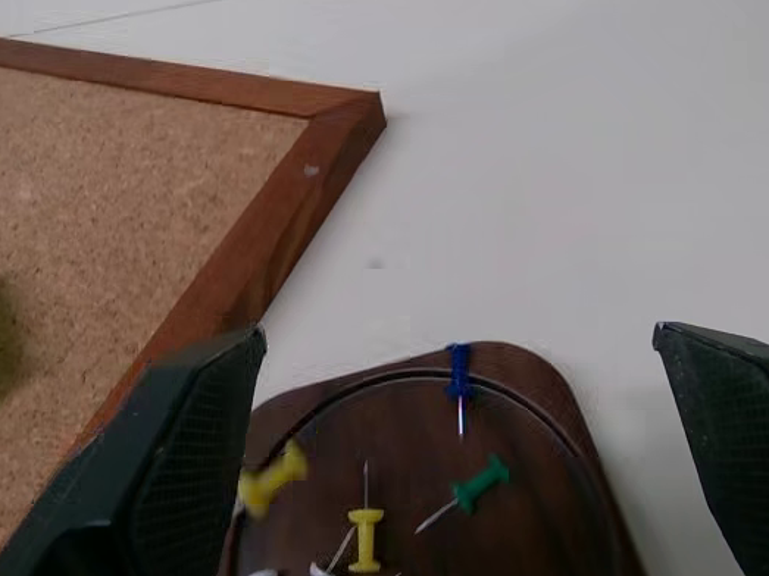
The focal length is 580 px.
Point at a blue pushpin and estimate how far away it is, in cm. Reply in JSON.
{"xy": [460, 388], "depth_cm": 14.3}
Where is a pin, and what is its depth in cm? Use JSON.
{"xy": [466, 491], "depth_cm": 13.0}
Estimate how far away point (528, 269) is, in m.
0.173
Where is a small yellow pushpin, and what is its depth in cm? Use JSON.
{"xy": [258, 490], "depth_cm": 14.0}
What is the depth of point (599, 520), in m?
0.122
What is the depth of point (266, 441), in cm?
14.7
